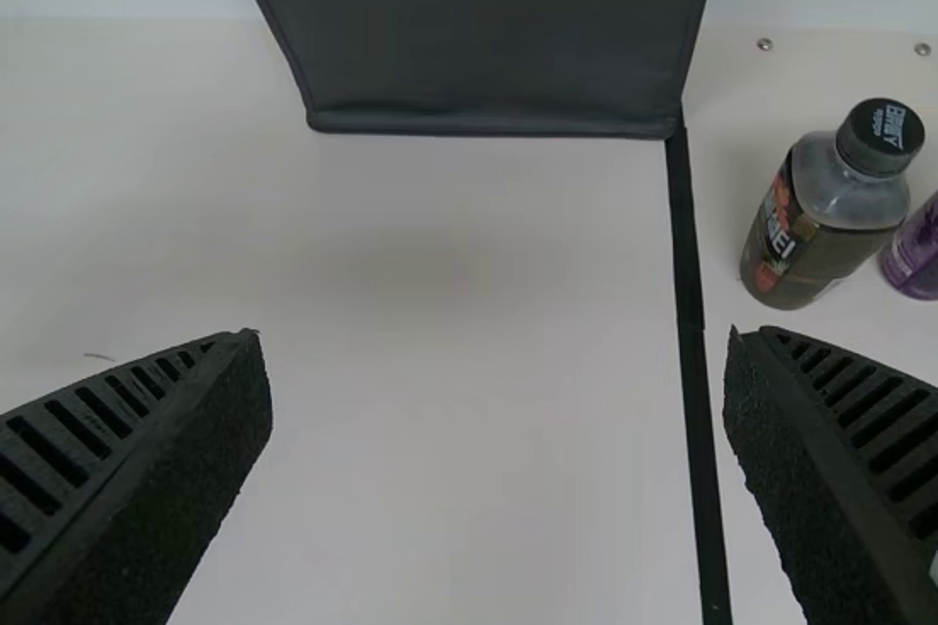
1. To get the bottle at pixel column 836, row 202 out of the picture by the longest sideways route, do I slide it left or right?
left
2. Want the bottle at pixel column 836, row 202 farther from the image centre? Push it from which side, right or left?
left
